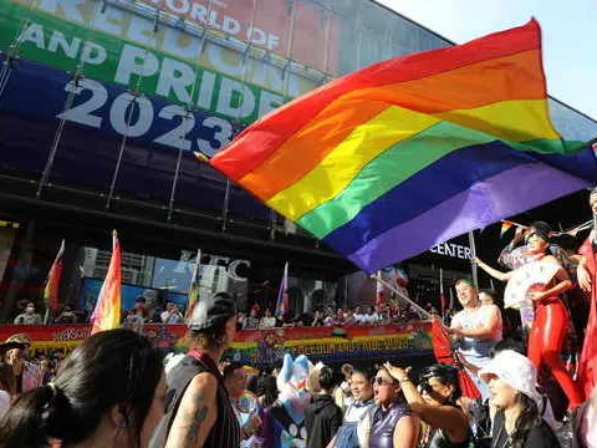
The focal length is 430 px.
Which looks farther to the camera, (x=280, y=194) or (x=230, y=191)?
(x=230, y=191)

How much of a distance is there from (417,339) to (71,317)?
33.4 ft

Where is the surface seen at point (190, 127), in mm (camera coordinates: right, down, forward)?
(-4484, -4043, 18420)

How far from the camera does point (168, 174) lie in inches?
697

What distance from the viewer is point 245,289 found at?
18.3 m

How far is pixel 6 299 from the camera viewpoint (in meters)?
14.6

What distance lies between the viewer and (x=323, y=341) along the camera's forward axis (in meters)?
12.2

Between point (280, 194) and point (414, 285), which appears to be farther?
point (414, 285)

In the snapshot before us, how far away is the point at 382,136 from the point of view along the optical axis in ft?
12.6

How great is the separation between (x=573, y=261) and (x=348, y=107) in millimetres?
2881

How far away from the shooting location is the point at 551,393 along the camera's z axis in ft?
11.4

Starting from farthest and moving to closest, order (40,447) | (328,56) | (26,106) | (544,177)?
(328,56) > (26,106) > (544,177) > (40,447)

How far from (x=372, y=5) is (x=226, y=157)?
23.7 meters

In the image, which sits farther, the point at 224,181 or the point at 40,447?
the point at 224,181

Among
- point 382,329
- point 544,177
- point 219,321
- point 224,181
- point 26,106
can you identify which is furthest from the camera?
point 224,181

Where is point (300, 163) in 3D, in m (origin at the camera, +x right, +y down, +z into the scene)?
(0.02, -0.53, 3.83)

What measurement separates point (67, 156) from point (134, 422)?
17122 mm

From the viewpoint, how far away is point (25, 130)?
15776mm

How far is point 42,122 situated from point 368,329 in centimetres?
1354

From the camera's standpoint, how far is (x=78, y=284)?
15722 millimetres

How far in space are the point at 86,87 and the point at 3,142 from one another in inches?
138

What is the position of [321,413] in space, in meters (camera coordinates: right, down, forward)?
(0.27, 2.20, 4.99)

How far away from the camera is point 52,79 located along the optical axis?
53.6 ft
